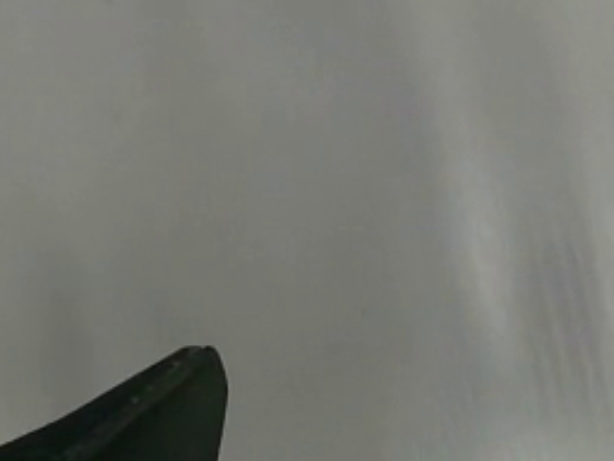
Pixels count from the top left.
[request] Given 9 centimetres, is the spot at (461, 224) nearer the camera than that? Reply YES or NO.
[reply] NO.
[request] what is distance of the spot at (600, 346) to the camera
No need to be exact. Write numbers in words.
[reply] Twenty-three centimetres.
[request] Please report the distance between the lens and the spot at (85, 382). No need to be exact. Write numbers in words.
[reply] Twenty-five centimetres.
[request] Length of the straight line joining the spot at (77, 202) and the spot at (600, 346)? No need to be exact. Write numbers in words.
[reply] Fourteen centimetres.
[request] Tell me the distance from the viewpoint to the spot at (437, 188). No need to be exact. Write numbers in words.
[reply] Twenty-four centimetres.
